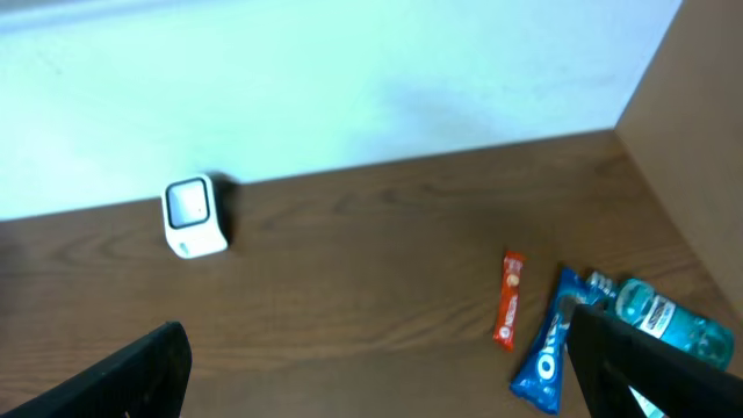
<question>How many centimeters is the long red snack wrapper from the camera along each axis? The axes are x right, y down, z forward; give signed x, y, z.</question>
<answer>(23.3, 8.3, 59.7)</answer>
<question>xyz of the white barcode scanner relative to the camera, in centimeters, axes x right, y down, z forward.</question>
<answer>(-28.6, 4.4, 61.9)</answer>
